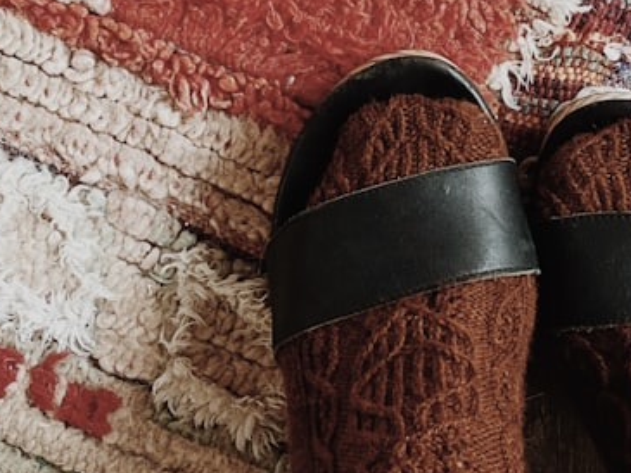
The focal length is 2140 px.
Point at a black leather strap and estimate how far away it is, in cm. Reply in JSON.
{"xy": [395, 244], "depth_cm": 78.2}
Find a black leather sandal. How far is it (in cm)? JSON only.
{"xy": [386, 271], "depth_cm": 78.3}
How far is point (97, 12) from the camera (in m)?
0.789
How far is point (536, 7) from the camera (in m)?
0.805
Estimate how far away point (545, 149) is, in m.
0.808
